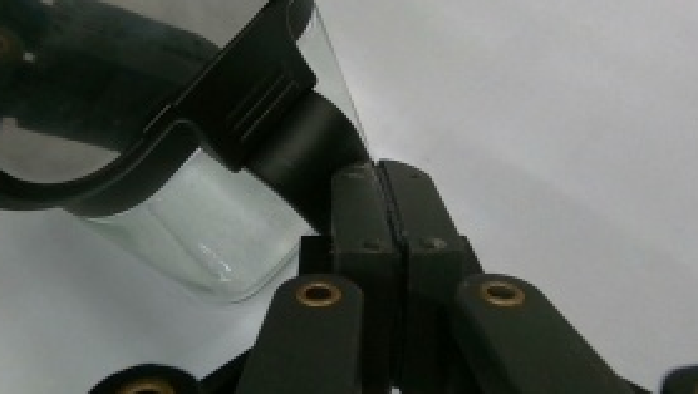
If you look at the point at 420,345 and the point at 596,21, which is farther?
the point at 596,21

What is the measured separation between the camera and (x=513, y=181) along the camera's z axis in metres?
0.161

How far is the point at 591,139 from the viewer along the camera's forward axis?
162 millimetres

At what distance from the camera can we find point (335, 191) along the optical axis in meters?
0.086

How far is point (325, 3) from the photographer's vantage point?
0.214 m

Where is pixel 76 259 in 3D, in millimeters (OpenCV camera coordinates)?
(-94, 22, 185)

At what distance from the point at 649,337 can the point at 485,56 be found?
99 millimetres

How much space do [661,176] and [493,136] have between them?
47mm

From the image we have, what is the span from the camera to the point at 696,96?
0.525 feet

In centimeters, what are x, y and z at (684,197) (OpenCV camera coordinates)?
(9.0, 0.0, 14.8)

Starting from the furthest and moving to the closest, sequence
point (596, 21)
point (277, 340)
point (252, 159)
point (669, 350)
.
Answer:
point (596, 21), point (669, 350), point (252, 159), point (277, 340)

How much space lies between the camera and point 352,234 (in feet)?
0.253

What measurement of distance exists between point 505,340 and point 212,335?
11.8 centimetres

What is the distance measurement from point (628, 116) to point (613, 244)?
0.041 meters

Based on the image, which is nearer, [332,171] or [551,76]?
[332,171]

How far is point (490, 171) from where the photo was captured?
0.164 metres

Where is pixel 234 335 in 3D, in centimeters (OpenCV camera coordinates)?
(-3.3, 4.0, 16.0)

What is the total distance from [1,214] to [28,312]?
0.154ft

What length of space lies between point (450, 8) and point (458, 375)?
156 mm

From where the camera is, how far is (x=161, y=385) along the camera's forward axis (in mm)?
58

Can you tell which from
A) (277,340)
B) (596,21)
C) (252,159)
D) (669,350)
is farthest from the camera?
(596,21)

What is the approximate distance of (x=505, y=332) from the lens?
63 mm
